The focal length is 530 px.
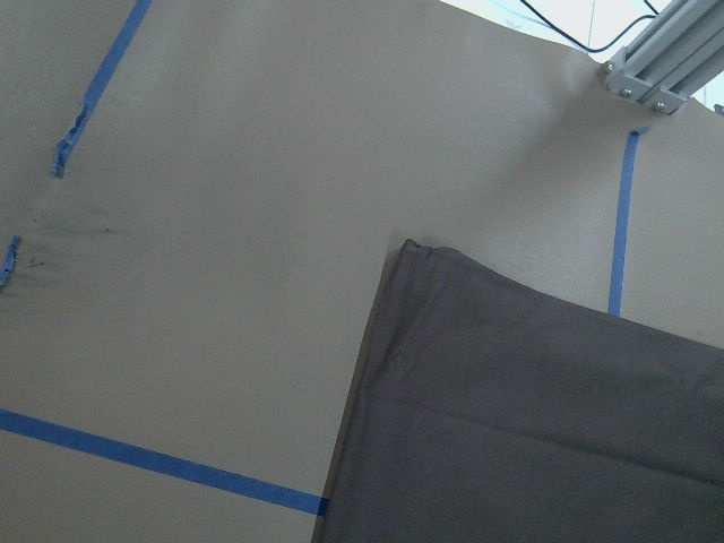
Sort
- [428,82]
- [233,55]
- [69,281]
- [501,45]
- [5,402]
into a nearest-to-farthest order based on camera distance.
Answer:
[5,402] → [69,281] → [233,55] → [428,82] → [501,45]

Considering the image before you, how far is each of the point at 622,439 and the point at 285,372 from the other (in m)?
0.234

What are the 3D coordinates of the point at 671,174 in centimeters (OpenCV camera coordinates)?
(26.0, -8.4, 44.2)

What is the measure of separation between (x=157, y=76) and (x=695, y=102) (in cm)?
45.5

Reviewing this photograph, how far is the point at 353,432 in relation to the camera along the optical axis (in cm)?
32.2

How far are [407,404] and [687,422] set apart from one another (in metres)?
0.208

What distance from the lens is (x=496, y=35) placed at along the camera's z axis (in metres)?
0.446

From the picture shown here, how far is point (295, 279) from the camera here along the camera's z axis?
1.135ft

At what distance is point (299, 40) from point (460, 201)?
6.89 inches

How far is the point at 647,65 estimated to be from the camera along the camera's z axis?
41.5cm

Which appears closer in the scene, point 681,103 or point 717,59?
point 717,59

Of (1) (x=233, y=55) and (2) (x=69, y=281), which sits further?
(1) (x=233, y=55)

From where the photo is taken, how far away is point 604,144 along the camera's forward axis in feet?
1.428

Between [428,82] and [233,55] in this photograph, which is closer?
[233,55]

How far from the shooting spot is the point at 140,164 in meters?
0.347

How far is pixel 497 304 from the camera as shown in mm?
370

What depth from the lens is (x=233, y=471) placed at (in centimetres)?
30.4

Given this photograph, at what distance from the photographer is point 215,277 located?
0.335m

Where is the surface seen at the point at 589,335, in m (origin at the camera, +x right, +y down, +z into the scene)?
(0.163, 0.044, 0.379)

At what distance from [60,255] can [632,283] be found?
39.9cm

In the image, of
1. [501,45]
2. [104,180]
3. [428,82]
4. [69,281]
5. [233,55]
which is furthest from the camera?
[501,45]

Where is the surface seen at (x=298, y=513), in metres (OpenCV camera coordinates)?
(-0.037, 0.138, 0.305)

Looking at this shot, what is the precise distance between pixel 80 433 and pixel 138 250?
0.112m
